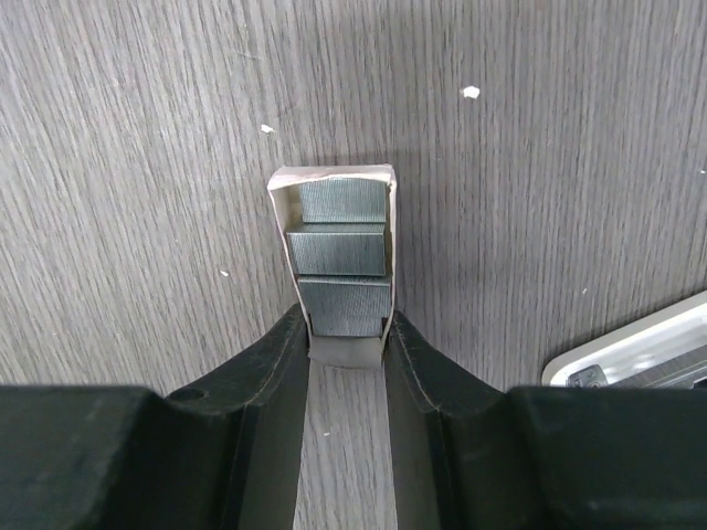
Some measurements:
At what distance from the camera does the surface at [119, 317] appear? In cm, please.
14.8
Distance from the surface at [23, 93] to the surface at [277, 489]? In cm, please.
12.8
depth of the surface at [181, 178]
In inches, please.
5.2
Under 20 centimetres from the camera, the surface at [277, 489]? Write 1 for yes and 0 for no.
1
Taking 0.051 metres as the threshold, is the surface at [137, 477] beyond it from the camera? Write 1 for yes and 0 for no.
0
